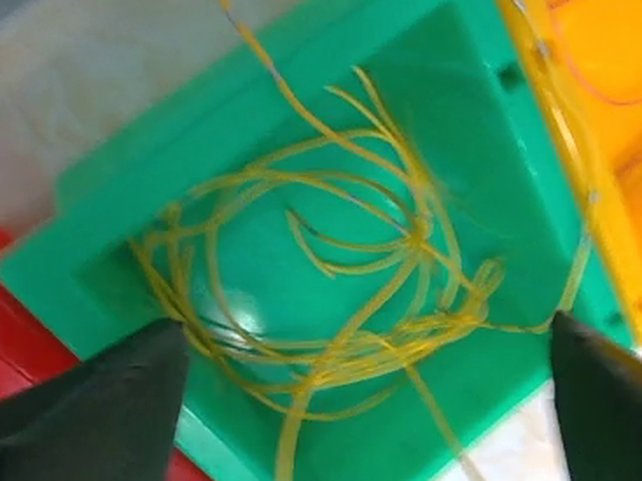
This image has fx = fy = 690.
**Question:** how much further back is point (390, 418) compared to point (436, 88)
I need it in inches. Just the number.
**Answer:** 2.9

**Question:** Say how far point (390, 418) is from point (301, 102). I need it in inches. Just the number.
**Answer:** 6.1

**Question:** Report the depth value at point (499, 37). I need it in inches. Just the number.
**Answer:** 6.2

**Question:** Which is farther out, point (492, 249) or point (301, 102)?
**Answer:** point (492, 249)

**Question:** Say the depth of point (287, 257). I need it in inches. Just the number.
**Answer:** 9.5

